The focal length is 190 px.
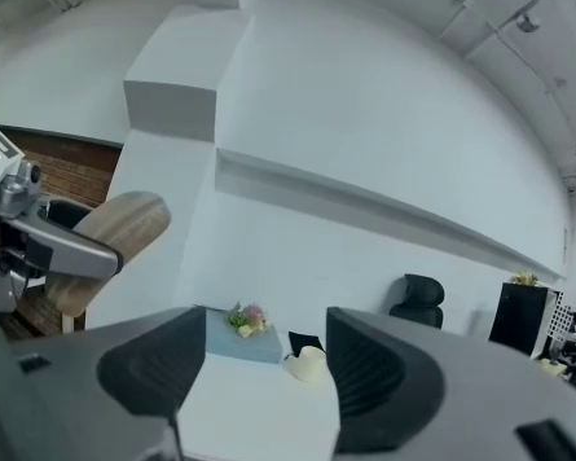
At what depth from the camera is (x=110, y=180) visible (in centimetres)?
75.2

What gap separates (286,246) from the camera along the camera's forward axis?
36.30 inches

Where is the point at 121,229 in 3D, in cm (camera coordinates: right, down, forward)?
(-14.5, 0.3, 13.5)

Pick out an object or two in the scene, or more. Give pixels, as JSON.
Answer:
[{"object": "white table", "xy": [263, 408]}]

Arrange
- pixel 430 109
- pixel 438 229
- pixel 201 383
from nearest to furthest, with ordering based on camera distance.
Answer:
pixel 201 383 < pixel 430 109 < pixel 438 229

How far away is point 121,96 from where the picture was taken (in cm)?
64.0

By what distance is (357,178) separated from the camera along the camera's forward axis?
810 mm

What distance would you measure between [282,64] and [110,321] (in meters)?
1.41

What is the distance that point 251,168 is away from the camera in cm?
88.5

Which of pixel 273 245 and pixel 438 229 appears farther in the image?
pixel 438 229

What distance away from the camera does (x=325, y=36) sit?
31.60 inches

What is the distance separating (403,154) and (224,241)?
95.5 centimetres

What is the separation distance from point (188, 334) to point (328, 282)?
0.95 meters

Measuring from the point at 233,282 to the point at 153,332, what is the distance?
86.3 cm

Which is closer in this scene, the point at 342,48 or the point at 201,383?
the point at 201,383

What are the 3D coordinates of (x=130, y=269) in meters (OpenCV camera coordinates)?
(-0.601, 0.169, 0.609)

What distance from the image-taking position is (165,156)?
63.7 cm

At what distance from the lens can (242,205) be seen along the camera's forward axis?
2.886 ft
